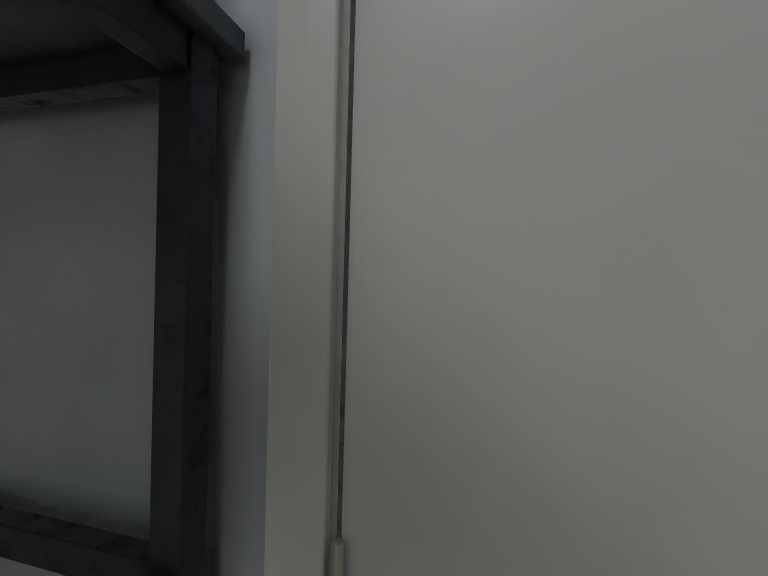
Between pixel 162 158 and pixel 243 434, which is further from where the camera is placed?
pixel 243 434

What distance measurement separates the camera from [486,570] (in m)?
0.289

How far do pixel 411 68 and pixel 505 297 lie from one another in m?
0.187

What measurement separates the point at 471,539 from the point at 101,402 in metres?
0.488

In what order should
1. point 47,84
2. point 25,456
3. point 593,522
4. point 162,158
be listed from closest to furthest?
point 593,522
point 162,158
point 47,84
point 25,456

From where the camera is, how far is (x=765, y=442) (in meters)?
0.246

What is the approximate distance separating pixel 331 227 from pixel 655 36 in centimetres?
25.3

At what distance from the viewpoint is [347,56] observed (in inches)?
12.35

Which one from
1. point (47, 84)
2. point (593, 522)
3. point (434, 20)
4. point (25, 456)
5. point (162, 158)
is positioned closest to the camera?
point (593, 522)

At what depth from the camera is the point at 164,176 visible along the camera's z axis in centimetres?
40.5

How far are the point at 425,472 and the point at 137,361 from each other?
40.0cm

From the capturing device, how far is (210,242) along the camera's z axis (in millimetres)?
431

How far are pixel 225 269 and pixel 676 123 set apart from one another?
44.0cm

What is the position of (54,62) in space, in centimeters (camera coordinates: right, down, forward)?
(-37.4, -25.6, 45.0)

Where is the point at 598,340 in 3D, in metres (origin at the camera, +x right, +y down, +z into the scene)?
(0.146, 0.036, 0.270)

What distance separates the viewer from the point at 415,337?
302mm

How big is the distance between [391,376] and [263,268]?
22.5 centimetres

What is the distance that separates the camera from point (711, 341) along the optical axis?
25.3cm

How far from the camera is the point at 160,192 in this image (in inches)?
16.00

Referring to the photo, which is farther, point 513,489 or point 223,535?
point 223,535

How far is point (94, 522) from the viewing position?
0.520 m

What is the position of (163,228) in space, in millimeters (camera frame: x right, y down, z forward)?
(-225, -61, 406)

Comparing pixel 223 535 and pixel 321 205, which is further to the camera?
pixel 223 535
